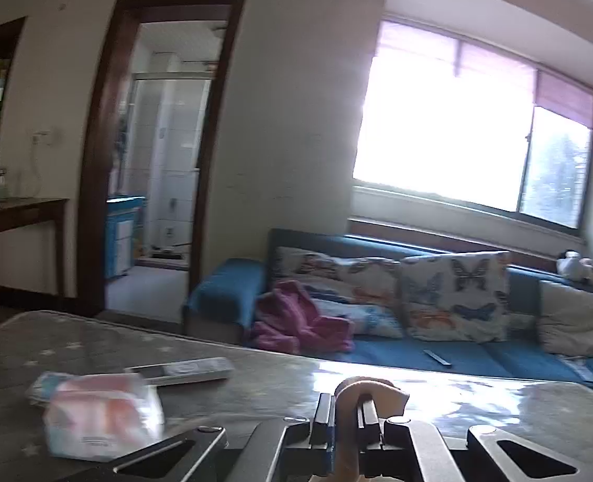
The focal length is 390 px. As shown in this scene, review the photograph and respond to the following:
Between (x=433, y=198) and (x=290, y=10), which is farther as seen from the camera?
(x=433, y=198)

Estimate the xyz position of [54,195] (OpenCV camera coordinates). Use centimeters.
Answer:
(-156.8, -36.1, 217.9)

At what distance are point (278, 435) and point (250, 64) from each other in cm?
221.6

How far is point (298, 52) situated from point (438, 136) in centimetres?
132.1

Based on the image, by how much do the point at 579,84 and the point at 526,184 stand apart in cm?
112.3

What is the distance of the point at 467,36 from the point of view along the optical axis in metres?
2.584

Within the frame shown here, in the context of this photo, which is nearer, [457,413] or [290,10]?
[457,413]

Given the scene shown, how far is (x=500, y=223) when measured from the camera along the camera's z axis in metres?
2.694

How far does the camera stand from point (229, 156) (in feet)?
6.898

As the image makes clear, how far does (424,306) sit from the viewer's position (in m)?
1.867

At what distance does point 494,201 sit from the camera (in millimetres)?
2804

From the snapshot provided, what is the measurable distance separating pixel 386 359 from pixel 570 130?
2727 mm

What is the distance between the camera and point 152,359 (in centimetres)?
57.7

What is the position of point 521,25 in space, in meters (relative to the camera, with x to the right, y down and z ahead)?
(1.489, -1.625, 2.134)

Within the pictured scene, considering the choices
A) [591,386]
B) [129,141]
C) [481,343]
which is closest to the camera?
[591,386]

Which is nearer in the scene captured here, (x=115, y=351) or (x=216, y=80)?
(x=115, y=351)

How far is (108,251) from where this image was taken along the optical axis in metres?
2.890

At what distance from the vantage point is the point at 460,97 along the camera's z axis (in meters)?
2.698

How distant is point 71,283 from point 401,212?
2.302m

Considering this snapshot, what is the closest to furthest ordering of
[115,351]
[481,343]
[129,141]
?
[115,351]
[481,343]
[129,141]

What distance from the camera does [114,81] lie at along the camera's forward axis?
84.92 inches

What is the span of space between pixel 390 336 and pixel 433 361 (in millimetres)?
256

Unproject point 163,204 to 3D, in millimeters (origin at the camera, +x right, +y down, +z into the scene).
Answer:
(-1518, -458, 4300)
